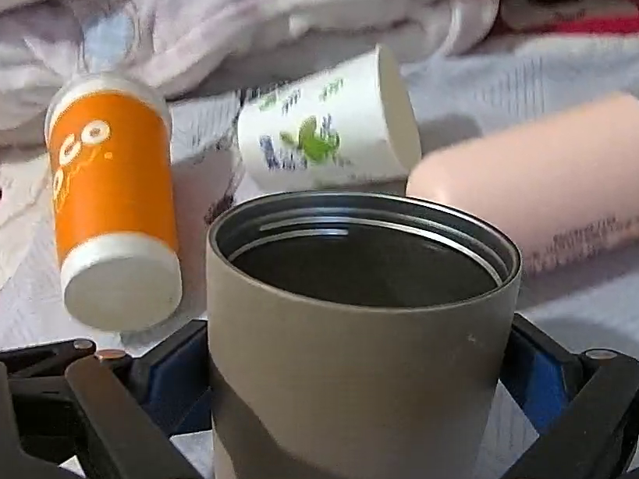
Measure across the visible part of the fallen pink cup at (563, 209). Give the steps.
True size ≈ 5.8 cm
Edge pixels: (534, 120), (580, 260)
Size in the image = √((580 - 534)² + (260 - 120)²) = 147 px
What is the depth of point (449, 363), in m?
0.107
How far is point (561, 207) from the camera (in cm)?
20.6
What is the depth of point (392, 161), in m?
0.266
